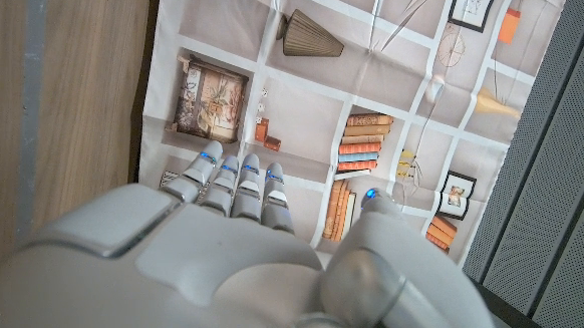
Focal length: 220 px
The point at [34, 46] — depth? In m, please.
Approx. 0.188 m
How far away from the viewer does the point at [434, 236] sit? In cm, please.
Approx. 60.3 cm
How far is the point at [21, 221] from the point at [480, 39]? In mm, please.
Approx. 821 mm
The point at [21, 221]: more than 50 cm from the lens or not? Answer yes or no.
No
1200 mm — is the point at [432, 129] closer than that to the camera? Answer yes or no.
Yes
